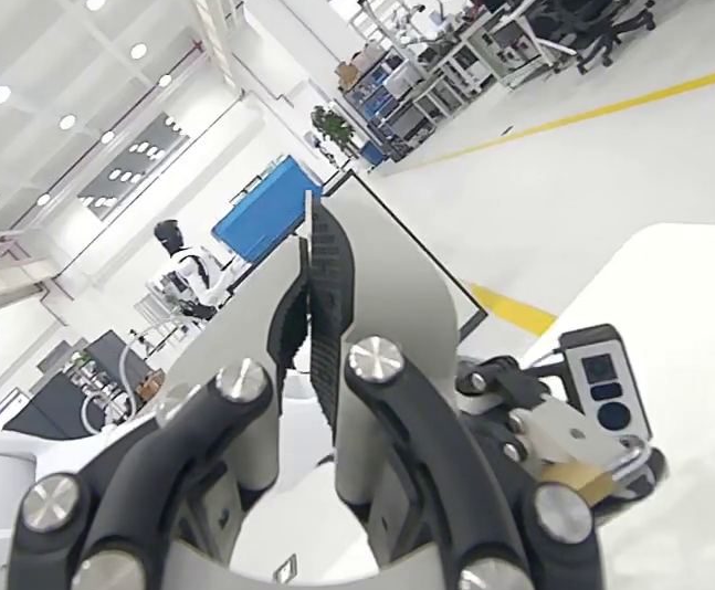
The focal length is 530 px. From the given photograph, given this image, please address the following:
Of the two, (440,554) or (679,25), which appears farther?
(679,25)

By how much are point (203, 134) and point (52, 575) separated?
21.907ft

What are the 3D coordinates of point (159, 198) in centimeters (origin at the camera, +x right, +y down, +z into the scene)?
(-234.4, -116.9, 607.8)

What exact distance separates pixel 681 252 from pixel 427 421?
57.0 centimetres

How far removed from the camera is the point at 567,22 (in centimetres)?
377.7

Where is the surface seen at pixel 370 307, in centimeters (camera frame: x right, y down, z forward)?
(0.3, 0.2, 10.2)

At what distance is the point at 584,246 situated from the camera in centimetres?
234.2

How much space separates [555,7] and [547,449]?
428.6 cm

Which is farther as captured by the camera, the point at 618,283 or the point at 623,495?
the point at 618,283

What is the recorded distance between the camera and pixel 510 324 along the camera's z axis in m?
2.333

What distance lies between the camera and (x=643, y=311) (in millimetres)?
538

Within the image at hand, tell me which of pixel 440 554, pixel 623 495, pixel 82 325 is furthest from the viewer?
pixel 82 325

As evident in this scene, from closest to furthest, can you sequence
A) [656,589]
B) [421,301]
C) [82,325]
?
1. [421,301]
2. [656,589]
3. [82,325]

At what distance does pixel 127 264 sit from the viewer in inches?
236.40

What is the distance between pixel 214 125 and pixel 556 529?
6696 millimetres

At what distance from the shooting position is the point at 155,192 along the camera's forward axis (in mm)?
6075

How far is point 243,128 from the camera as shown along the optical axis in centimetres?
623.2

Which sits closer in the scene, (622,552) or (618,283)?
(622,552)

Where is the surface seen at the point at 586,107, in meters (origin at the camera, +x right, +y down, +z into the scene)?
(1.510, -1.236, 3.561)

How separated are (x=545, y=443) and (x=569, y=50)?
461.6cm

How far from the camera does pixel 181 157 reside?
6.121 m

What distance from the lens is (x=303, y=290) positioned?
116 millimetres

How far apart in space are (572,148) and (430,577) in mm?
3518
